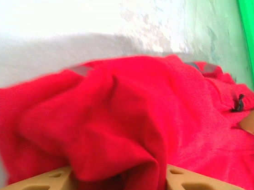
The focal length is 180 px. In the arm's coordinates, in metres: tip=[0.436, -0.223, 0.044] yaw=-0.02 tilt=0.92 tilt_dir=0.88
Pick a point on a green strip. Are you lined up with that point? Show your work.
Green strip: pixel (251, 36)
Spot straight below the gripper: (114, 172)
Offset right in the image ~ 0.370 m
Offset up in the image ~ 0.240 m
Image right, in the arm's axes = (cos(yaw), sin(yaw)) = (cos(-0.02), sin(-0.02)) = (1.000, -0.020)
Image up, in the arm's axes = (-sin(yaw), cos(yaw)) = (0.020, 1.000)
Move = offset right * image right + offset up * image up = 0.370 * (1.000, -0.020) + 0.240 * (0.020, 1.000) = (0.375, 0.233) m
New position = tip + move = (0.436, -0.223) + (0.375, 0.233) = (0.811, 0.010) m
Distance to move = sqrt(0.375**2 + 0.233**2) = 0.441 m
Lined up (within 0.02 m)? 0.441 >= 0.02, so no
